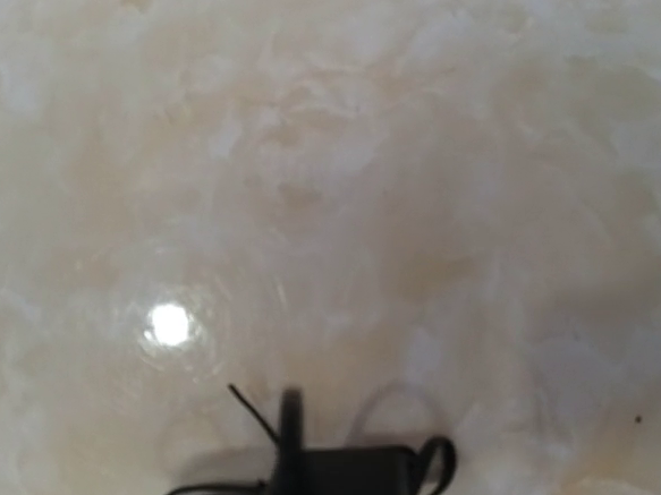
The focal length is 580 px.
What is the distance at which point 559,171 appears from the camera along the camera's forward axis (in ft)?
0.50

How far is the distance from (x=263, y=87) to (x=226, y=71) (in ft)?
0.04

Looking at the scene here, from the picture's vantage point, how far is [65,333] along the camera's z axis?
15.3 cm

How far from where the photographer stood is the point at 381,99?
160mm

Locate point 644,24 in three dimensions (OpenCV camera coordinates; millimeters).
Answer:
(97, -70, 159)

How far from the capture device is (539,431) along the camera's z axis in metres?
0.14

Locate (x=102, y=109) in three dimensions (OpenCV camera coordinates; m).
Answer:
(-0.068, -0.042, 0.165)

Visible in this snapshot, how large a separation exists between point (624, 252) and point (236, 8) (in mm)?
134

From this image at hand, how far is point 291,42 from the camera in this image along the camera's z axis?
0.17m

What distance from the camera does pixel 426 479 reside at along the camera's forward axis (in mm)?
140

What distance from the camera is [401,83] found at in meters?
0.16

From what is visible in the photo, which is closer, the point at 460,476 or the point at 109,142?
the point at 460,476

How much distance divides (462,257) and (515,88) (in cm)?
5.2

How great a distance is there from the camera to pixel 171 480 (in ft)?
0.47

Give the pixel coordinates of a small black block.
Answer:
[344, 487]

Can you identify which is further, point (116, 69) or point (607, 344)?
point (116, 69)

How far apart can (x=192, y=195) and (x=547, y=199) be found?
98 millimetres
